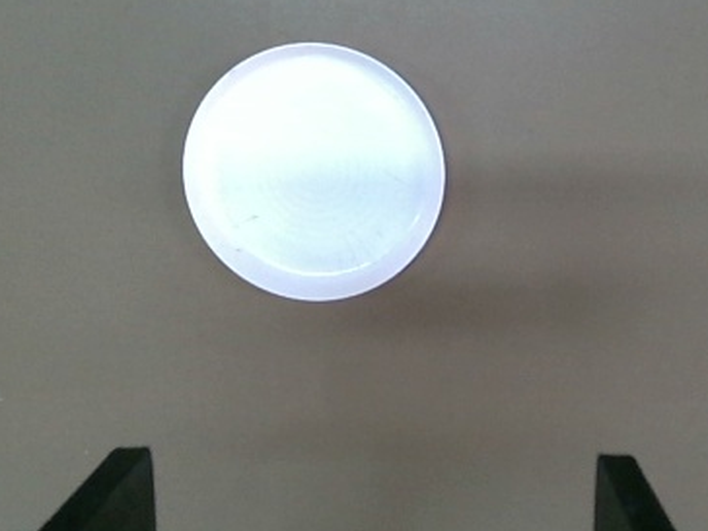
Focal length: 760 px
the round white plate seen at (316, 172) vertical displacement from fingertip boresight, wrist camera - up: 0.033 meters
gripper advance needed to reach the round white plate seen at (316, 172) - 0.391 meters
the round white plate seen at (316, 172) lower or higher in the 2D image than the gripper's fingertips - higher
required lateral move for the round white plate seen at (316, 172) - left
